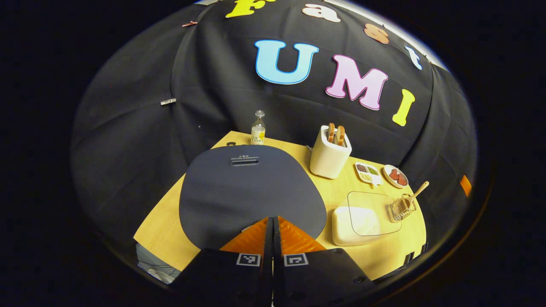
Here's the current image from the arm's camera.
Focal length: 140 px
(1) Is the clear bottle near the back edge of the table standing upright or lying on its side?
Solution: The clear bottle is standing upright.
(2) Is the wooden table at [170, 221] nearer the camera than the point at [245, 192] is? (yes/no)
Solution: No.
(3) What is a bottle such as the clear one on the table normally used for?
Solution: Holding liquids or seasonings
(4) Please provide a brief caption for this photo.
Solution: Gripper view of a tabletop before a black curtain with colourful letters
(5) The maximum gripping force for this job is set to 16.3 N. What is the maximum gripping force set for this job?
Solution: 16.3 N
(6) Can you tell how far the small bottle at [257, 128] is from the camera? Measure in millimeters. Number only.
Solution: 610
